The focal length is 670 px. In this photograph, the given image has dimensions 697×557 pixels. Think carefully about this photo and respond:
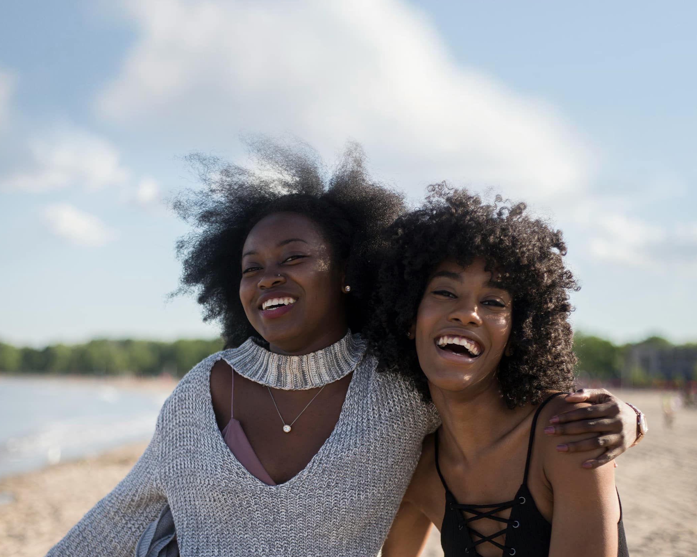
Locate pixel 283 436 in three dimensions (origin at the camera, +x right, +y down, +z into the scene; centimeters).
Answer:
(-29, 70, 297)

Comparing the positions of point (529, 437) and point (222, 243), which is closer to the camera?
point (529, 437)

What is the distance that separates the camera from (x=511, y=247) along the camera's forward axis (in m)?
2.57

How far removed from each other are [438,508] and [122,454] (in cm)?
1888

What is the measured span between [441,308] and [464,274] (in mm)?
161

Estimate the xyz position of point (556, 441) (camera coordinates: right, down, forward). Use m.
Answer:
(0.74, 0.58, 2.40)

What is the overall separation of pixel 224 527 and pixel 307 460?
1.49 feet

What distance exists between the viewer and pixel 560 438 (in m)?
2.40

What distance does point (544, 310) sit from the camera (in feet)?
8.67

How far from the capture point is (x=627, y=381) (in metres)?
71.9

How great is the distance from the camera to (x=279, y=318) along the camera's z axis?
302cm

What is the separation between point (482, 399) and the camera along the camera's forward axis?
2683mm

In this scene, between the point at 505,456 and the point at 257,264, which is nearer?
the point at 505,456

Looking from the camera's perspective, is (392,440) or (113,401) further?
(113,401)

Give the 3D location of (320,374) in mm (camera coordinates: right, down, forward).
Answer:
(-130, 439, 3061)

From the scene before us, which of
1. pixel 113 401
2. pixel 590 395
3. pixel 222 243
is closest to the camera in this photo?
pixel 590 395

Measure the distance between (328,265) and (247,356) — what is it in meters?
0.60

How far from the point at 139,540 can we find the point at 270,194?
182 centimetres

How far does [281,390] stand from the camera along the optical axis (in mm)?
3126

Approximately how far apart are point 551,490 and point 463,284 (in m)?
0.82

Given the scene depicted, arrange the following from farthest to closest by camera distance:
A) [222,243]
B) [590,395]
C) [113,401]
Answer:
[113,401], [222,243], [590,395]

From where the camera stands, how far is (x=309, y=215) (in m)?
3.30

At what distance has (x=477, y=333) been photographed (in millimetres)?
2521
